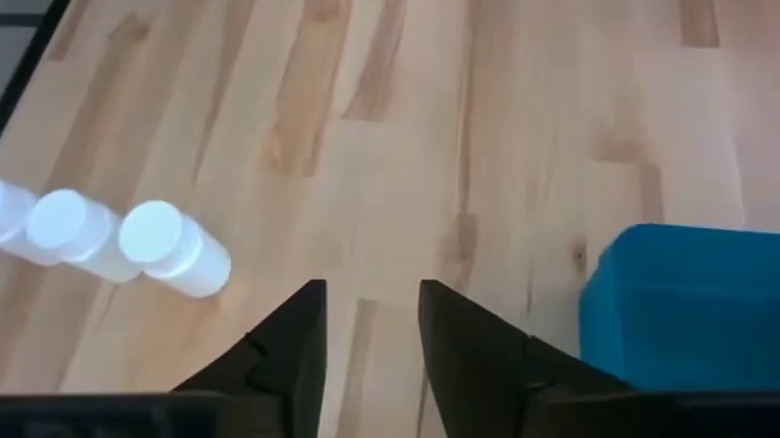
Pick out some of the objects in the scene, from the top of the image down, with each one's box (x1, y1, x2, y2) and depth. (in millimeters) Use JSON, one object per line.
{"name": "white plastic bottle", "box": [25, 189, 140, 282], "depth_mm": 250}
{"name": "white plastic bottle", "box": [120, 200, 231, 298], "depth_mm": 235}

